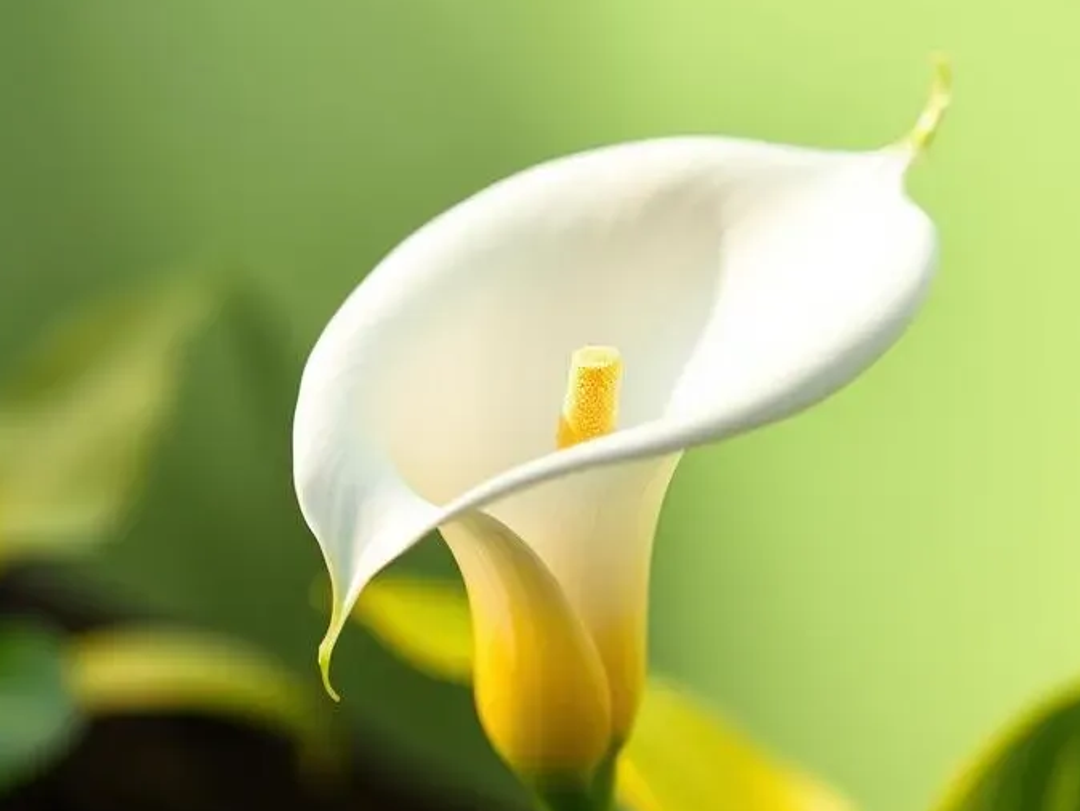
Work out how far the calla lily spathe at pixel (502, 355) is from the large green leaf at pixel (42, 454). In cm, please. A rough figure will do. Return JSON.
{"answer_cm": 23}

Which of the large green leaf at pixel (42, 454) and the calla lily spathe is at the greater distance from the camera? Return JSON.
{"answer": "large green leaf"}

